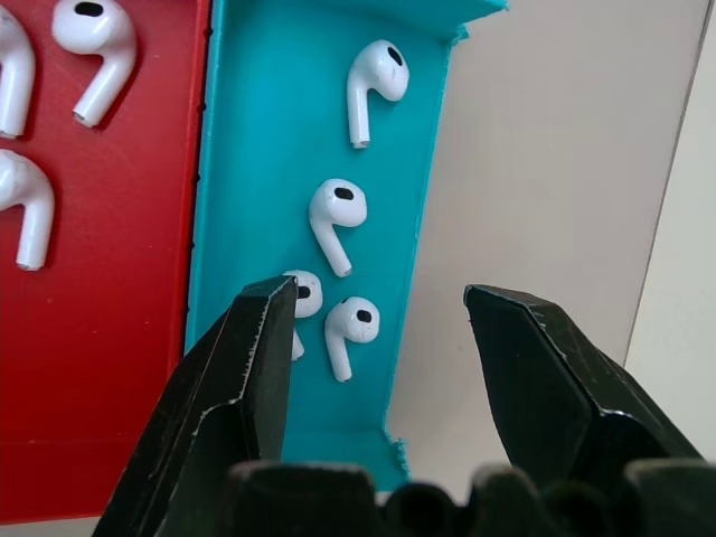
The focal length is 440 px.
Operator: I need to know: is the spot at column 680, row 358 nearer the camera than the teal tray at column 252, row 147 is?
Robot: nope
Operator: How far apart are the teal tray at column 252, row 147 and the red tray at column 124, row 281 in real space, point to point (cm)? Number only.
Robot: 5.2
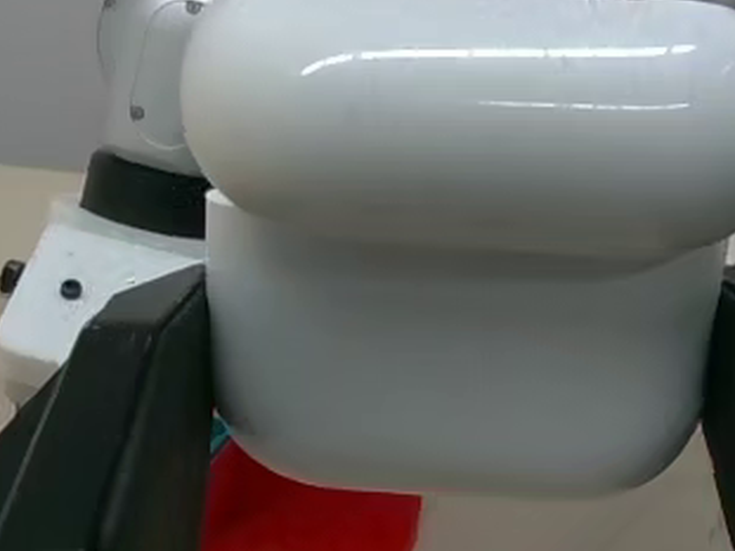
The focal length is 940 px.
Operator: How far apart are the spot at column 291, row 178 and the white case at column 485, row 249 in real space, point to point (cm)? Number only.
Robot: 1.9
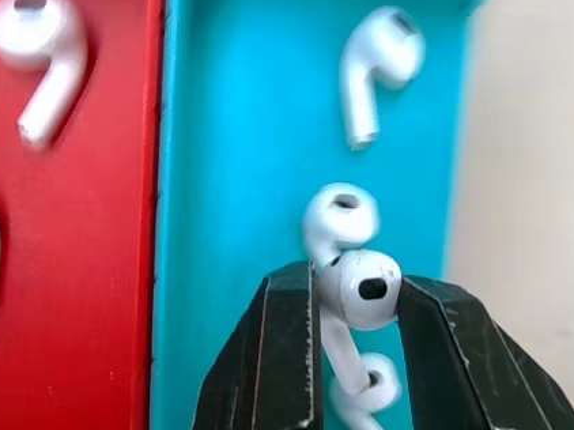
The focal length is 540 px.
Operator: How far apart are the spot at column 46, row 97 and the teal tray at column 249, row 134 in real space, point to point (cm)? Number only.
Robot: 4.4
